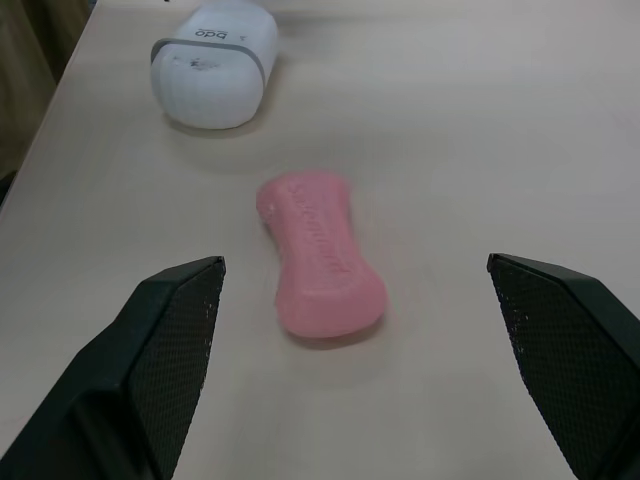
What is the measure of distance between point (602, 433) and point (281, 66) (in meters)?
0.292

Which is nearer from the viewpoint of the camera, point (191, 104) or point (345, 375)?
point (345, 375)

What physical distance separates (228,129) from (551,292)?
0.719 ft

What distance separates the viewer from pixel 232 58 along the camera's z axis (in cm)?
23.1

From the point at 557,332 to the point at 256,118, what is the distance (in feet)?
0.740

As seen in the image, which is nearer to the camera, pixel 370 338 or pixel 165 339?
pixel 165 339

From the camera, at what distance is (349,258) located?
16.6 cm

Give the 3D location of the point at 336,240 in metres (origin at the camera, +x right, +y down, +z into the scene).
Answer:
(0.006, 0.000, 0.171)

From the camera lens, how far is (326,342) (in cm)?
16.8

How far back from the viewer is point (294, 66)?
294mm

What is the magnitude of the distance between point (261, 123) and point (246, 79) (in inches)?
1.20

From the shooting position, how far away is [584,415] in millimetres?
68

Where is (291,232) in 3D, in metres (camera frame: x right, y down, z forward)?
(-0.014, -0.004, 0.173)

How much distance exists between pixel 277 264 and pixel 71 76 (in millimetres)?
225

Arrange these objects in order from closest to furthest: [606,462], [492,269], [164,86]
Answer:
1. [606,462]
2. [492,269]
3. [164,86]

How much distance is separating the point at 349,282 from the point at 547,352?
8.7 centimetres

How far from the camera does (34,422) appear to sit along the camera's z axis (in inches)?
2.11

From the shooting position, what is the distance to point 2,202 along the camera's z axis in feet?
0.718

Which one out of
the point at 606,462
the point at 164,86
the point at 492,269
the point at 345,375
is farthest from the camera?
the point at 164,86

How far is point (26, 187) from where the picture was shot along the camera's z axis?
21.8 centimetres

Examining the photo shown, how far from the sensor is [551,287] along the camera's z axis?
7.6 centimetres

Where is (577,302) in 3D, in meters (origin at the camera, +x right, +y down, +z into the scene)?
(0.045, 0.011, 0.069)

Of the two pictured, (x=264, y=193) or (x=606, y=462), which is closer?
(x=606, y=462)
